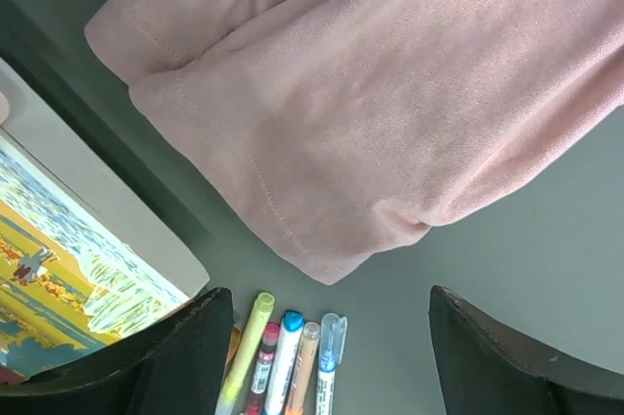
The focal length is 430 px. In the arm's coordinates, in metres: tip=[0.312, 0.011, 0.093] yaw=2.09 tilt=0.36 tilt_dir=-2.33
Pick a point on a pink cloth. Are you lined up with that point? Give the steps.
Pink cloth: pixel (358, 113)
Spot straight below the gripper: (342, 232)
Offset right in the image ≈ 0.006 m
Offset up in the image ≈ 0.052 m
Image right, in the arm's axes = (cos(yaw), sin(yaw)) = (cos(2.09), sin(2.09)) = (-0.496, 0.868)
Image up, in the arm's axes = (-sin(yaw), cos(yaw)) = (-0.868, -0.496)
Move = offset right × image right + offset up × image up = 0.006 × (-0.496, 0.868) + 0.052 × (-0.868, -0.496) = (-0.048, -0.021) m
Target = tip + move = (0.312, 0.011) + (-0.048, -0.021) = (0.264, -0.010) m
Distance to move = √((-0.048)² + (-0.021)²) = 0.052 m
Lined up (within 0.02 m)? 0.052 ≥ 0.02, so no
